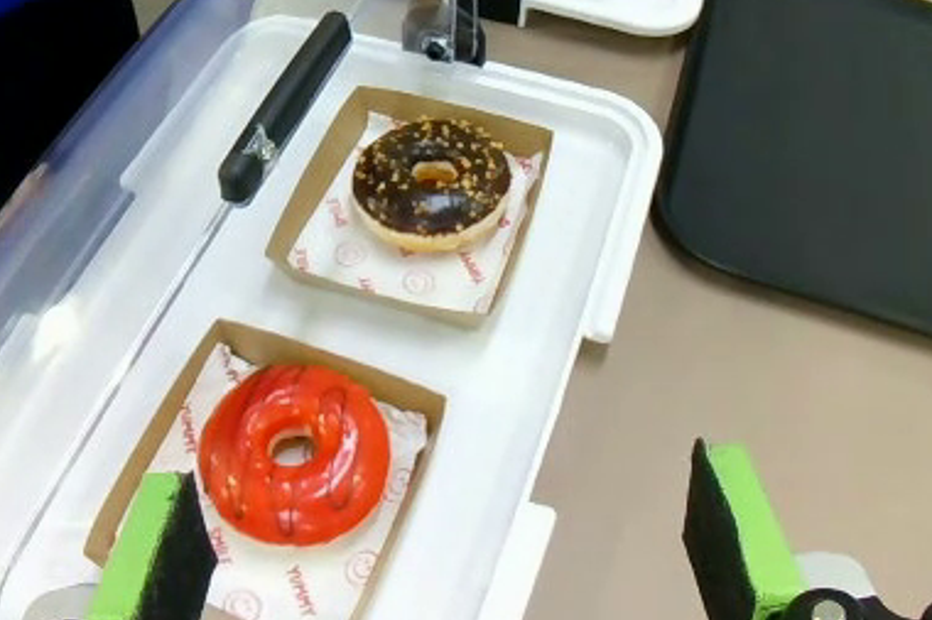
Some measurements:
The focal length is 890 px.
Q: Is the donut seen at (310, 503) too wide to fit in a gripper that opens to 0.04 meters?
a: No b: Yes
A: b
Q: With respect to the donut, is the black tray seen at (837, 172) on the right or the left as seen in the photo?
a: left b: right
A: b
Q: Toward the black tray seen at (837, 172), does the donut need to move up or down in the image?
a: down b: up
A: b
